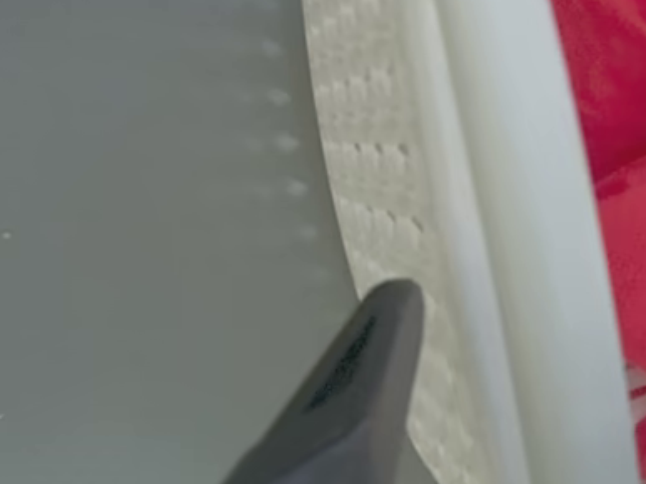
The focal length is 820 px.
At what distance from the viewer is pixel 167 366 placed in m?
0.22

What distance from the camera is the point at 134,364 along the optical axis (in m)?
0.22

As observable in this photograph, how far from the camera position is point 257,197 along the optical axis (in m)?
0.22

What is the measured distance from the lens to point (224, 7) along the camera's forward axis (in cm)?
21.6

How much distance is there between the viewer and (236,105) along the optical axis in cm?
22.0

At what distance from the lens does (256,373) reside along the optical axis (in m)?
0.23

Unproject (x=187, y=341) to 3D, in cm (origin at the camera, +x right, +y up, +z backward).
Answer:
(-3.3, -2.5, -22.3)

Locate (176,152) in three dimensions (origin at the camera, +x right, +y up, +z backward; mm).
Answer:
(-34, 22, -217)

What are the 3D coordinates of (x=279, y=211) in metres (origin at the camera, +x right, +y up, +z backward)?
(-0.011, 0.008, -0.226)

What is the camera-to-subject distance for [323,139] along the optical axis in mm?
216

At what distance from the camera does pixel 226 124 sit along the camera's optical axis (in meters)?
0.22

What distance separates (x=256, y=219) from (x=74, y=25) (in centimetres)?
6.0

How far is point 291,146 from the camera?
225mm
